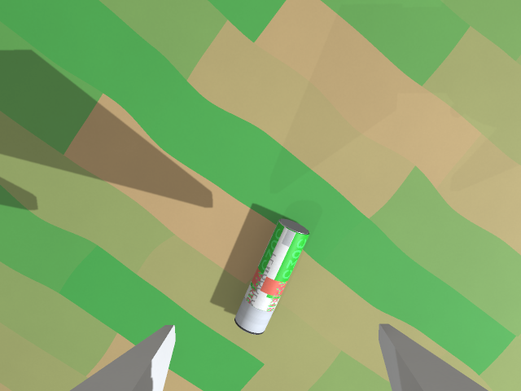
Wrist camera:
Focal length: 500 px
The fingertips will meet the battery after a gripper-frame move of 2 millimeters to the left, 1 millimeter up and 43 millimeters forward.
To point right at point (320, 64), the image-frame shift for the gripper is up.
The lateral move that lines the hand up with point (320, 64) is 18 millimeters to the right.
